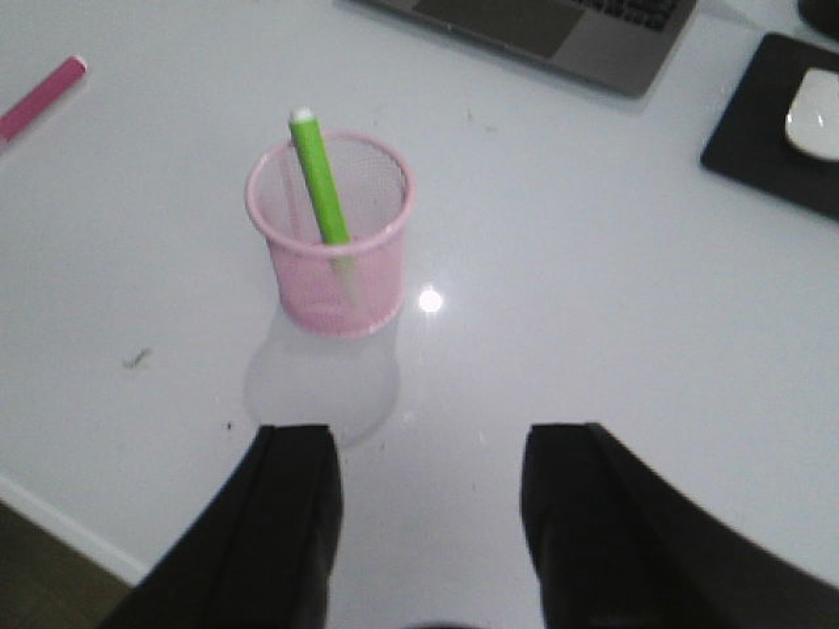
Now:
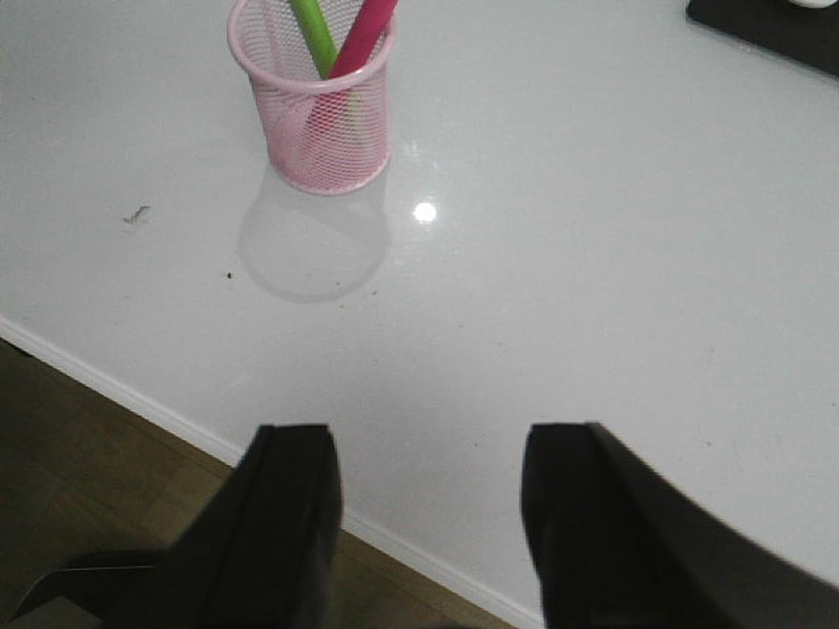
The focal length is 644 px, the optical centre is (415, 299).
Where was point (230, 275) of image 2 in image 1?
[230, 425]
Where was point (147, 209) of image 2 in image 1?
[149, 353]
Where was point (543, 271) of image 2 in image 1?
hidden
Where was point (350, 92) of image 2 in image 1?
[367, 248]
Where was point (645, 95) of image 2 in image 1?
[663, 242]
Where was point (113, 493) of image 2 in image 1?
[90, 610]
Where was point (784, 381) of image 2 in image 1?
[824, 567]
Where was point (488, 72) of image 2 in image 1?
[504, 215]
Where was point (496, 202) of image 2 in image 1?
[512, 351]
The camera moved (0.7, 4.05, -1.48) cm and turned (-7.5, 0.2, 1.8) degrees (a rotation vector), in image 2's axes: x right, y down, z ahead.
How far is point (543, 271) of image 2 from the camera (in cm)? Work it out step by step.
Same point in image 1: hidden, so can't triangulate
Depth: about 39.7 cm
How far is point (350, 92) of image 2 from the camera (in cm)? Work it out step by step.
Same point in image 1: (367, 248)
Lens distortion: small
With the camera's turn undone = (367, 248) rotated by (7.5, -0.2, -1.8) degrees = (361, 163)
Parallax in y = 163 - 92 = 71 px
Pixels from centre = 163 - 299 = -136 px
Depth = (focal length * move down - pixels from centre * move ahead) / parallax = (644 * 4.05 - (-136) * (-1.48)) / 71 = (2608.2 - 201.28) / 71 = 2406.92 / 71 = 33.9 cm
